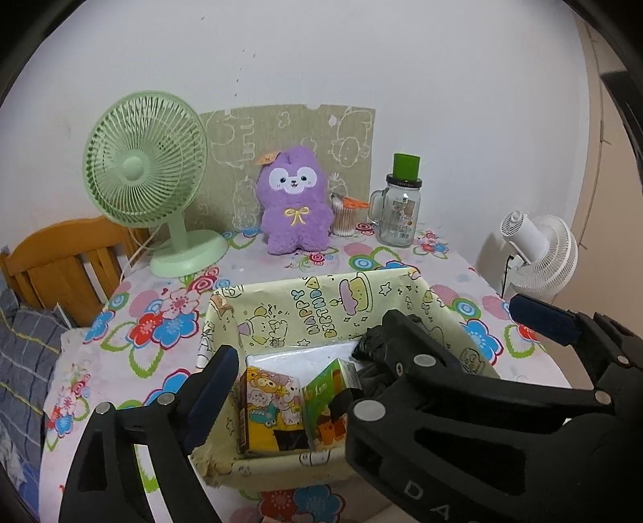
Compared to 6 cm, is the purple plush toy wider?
Yes
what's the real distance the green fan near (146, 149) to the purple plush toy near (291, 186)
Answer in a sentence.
That's roughly 26.4 cm.
